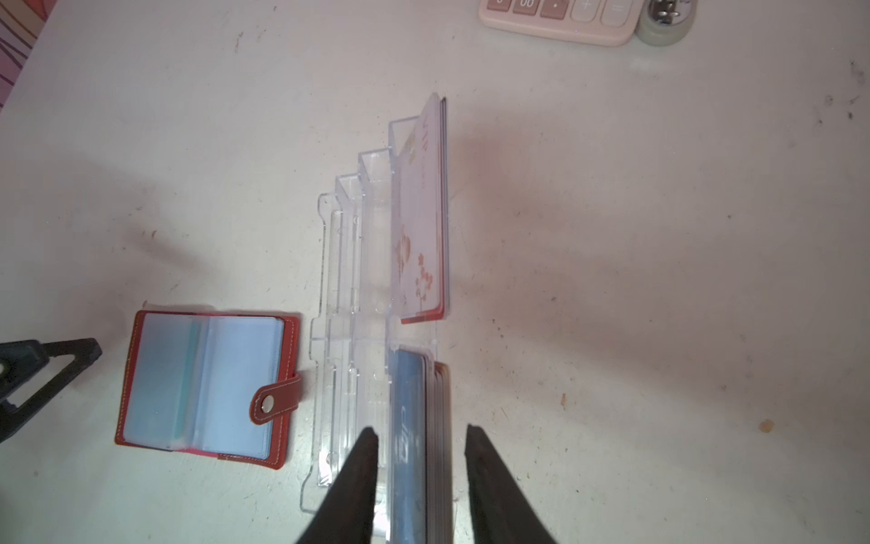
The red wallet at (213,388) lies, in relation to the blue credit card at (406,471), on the left side of it in the image.
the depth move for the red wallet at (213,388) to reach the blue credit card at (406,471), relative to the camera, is closer
